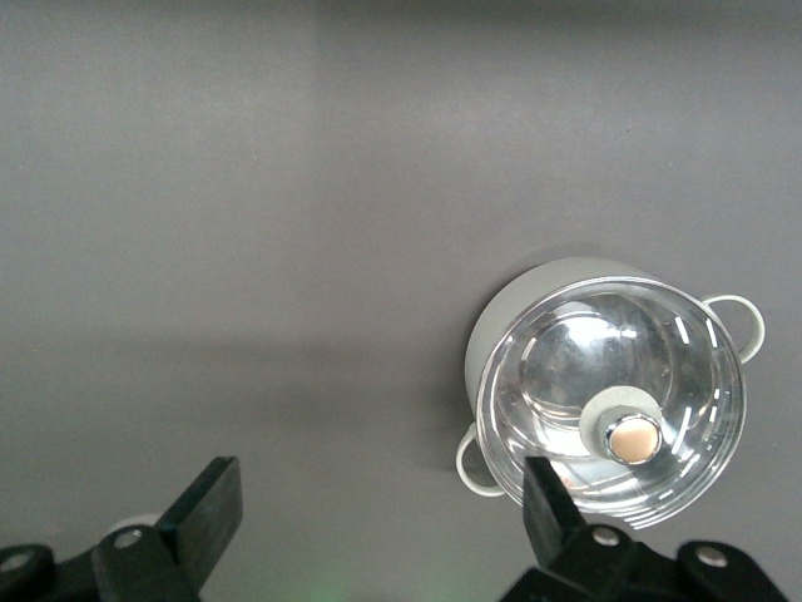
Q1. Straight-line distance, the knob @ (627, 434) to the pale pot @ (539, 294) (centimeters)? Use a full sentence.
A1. The direct distance between the knob and the pale pot works out to 13.7cm.

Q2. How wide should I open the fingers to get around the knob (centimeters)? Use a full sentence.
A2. The knob is approximately 4.2cm in width.

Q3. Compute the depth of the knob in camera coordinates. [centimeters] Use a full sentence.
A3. The range from the camera to the knob is 38.0cm.

